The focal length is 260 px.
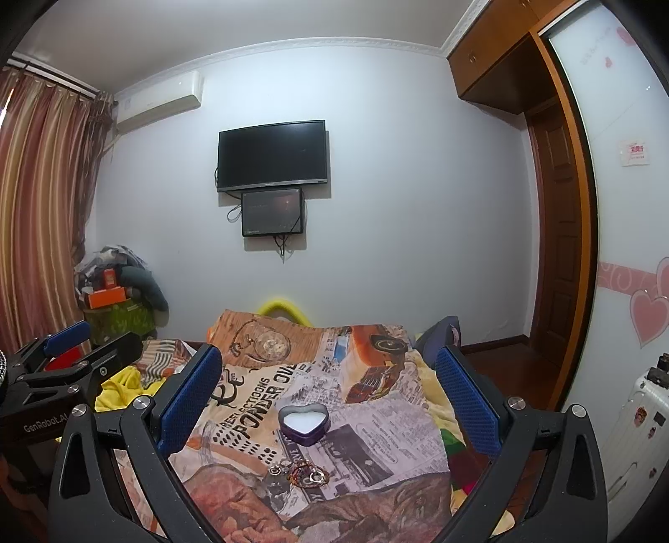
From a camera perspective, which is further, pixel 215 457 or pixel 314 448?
pixel 314 448

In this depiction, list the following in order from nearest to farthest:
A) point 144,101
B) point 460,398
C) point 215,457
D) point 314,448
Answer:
1. point 460,398
2. point 215,457
3. point 314,448
4. point 144,101

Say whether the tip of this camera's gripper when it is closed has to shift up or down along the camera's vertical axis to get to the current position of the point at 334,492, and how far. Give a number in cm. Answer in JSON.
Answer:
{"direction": "down", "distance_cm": 28.1}

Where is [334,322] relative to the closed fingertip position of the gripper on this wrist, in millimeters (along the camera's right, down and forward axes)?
(57, 276, 1600)

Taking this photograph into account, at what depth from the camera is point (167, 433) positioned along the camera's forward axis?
0.062 meters

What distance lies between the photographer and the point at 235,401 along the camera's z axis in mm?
509

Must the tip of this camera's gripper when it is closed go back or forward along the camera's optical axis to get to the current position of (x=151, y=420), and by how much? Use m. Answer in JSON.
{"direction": "back", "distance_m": 0.068}

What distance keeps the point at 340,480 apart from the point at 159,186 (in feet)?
6.718

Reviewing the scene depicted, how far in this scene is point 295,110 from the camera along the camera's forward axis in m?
1.505

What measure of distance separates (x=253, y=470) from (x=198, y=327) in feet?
5.406

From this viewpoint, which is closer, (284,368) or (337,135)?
(284,368)

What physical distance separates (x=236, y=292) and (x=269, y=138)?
1051mm

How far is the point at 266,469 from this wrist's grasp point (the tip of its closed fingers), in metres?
0.361

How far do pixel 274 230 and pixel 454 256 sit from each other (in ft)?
4.066

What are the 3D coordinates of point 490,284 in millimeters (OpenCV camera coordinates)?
(1259, 63, 1697)

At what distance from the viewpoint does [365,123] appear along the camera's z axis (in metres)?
1.522

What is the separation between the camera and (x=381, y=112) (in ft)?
4.946

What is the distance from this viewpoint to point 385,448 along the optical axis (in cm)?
37.4

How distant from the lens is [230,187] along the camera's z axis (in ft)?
4.985

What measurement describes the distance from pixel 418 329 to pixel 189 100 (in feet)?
7.899

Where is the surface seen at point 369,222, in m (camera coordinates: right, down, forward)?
(0.281, -0.347, 1.626)

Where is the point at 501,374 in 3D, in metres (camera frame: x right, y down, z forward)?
(1.247, 0.698, 1.430)

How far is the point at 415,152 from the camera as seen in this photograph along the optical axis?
1551 mm

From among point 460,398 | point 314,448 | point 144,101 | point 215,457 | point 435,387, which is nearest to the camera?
point 460,398

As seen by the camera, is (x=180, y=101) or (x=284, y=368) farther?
(x=180, y=101)

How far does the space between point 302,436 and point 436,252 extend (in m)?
1.557

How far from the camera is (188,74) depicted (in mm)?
1299
